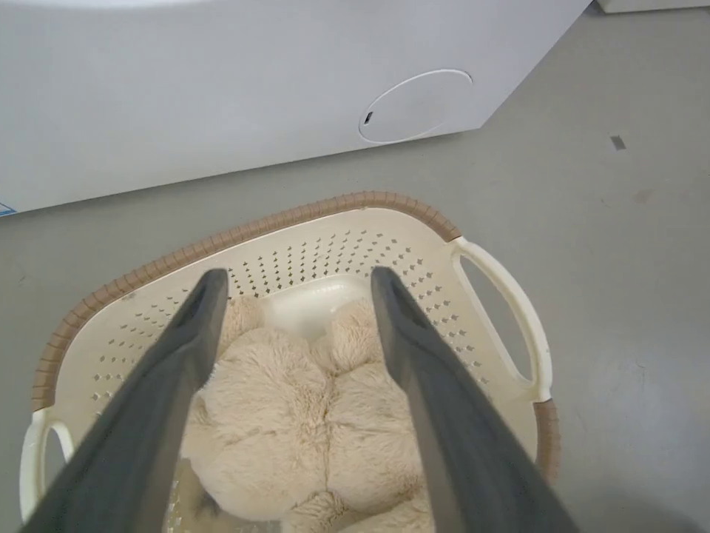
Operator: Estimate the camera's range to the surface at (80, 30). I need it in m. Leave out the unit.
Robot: 0.179
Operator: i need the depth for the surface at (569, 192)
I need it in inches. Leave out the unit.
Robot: 19.4
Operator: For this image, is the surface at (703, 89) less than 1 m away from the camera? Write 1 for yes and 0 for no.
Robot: 1
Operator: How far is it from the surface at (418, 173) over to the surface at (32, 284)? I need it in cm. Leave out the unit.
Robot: 45.5
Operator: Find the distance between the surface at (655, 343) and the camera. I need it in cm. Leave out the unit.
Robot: 45.4
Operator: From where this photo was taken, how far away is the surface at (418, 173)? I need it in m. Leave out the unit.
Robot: 0.457
